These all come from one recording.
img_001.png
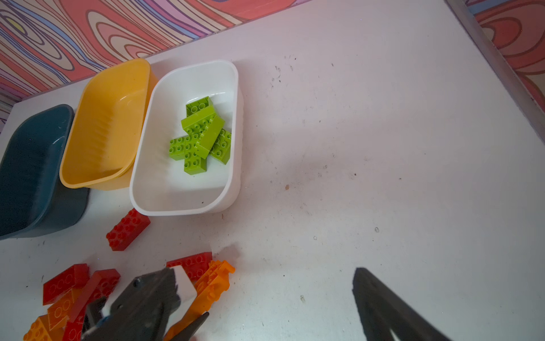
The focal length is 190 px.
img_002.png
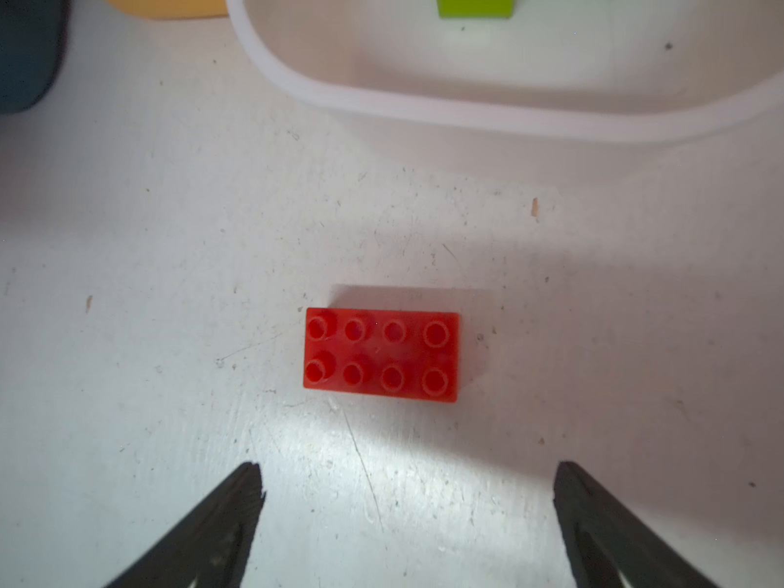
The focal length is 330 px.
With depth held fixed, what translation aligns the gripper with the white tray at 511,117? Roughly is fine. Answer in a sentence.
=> For the TCP to aim directly at the white tray at 511,117, the required in-plane correction is 3 cm right and 9 cm up.
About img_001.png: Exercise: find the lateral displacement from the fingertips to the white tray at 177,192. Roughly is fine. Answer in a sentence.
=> I need to move sideways to line up with the white tray at 177,192, and the move is 14 cm left.
